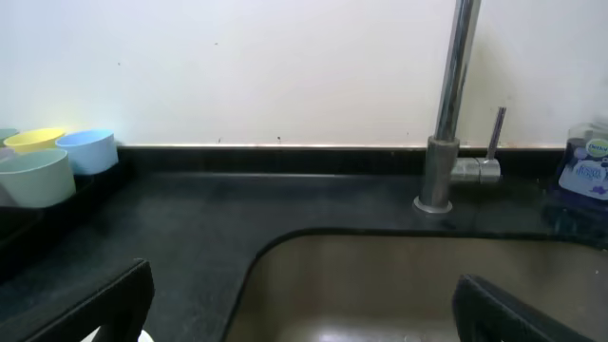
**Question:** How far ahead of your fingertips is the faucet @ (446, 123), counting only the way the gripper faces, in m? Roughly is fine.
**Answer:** 0.25 meters

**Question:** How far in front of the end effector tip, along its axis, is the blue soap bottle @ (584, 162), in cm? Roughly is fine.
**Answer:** 25 centimeters

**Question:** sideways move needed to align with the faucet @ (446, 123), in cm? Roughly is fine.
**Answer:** right by 14 centimeters

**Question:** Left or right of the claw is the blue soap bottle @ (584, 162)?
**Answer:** right

